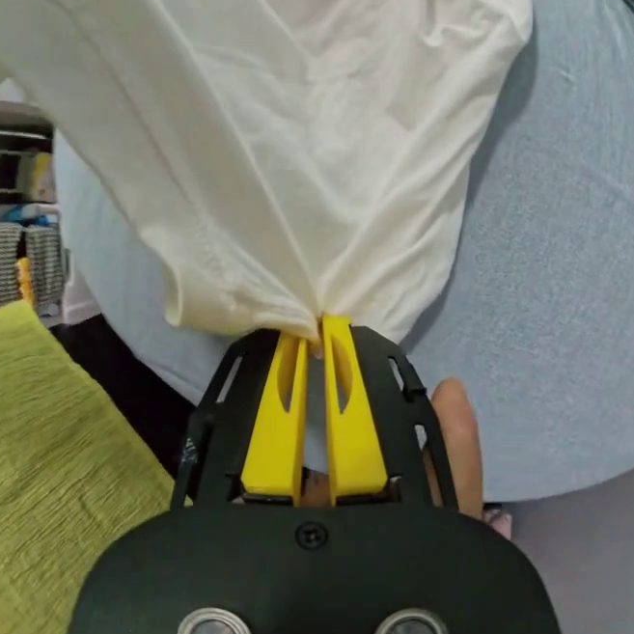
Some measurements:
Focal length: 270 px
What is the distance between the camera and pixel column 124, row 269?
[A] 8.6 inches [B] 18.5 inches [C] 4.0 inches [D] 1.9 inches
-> [B]
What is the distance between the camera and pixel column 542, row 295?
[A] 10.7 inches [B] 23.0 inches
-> [A]
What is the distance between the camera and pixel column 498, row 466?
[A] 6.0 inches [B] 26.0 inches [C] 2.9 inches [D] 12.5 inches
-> [D]
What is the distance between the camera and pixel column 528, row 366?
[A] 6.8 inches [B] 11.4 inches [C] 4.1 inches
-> [B]
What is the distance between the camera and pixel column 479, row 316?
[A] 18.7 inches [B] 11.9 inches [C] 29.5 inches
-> [B]
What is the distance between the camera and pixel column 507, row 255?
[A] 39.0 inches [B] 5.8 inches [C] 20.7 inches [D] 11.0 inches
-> [D]
